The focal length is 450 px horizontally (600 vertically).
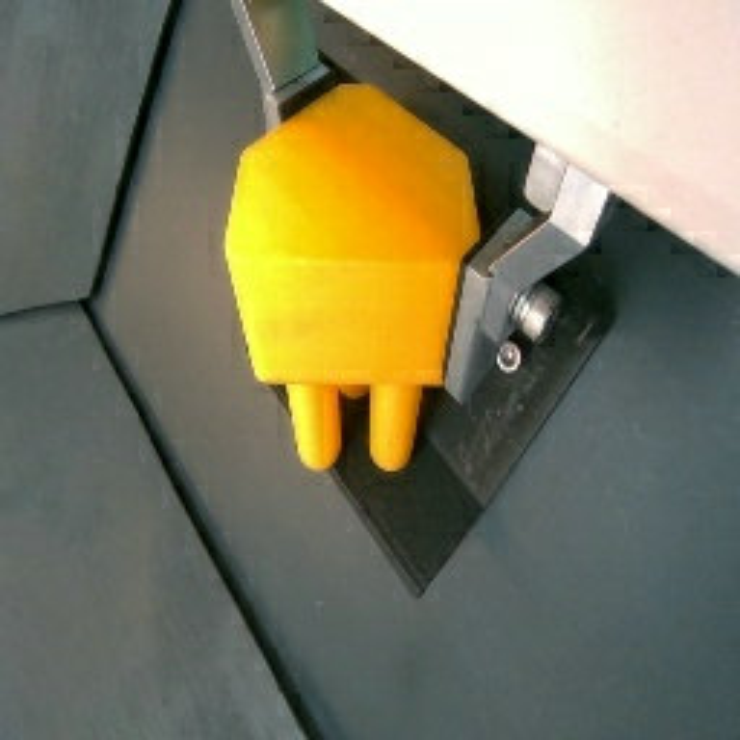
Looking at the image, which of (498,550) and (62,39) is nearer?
(498,550)

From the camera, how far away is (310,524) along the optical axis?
25.2cm

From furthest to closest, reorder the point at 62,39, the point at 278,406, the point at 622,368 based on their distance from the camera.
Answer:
the point at 62,39
the point at 278,406
the point at 622,368

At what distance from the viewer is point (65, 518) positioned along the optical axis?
11.64 inches

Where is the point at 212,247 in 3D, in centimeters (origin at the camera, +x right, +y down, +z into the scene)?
(-9.3, -5.8, 28.2)

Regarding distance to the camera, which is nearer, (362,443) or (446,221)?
(446,221)

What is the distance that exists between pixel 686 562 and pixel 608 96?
0.149 m

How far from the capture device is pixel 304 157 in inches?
4.98

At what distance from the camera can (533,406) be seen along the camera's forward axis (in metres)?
0.178

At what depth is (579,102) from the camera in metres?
0.067

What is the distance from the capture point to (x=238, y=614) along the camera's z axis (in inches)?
10.73

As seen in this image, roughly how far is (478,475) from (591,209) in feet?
0.382

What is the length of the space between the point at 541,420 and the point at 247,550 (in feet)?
0.623

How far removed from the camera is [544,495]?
18.5 centimetres

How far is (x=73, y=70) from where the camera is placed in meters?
0.289

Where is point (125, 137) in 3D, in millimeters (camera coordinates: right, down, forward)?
(-162, -120, 307)

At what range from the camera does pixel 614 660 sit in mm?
174

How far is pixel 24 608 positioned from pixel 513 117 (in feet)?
1.110

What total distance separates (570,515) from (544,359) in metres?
0.049

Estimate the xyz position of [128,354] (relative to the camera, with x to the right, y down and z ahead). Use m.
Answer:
(-0.175, -0.009, 0.338)

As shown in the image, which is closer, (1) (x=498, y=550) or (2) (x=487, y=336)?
(2) (x=487, y=336)

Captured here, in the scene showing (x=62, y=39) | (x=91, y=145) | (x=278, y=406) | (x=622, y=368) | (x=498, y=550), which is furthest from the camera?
(x=91, y=145)

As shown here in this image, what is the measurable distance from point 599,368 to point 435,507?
0.077m
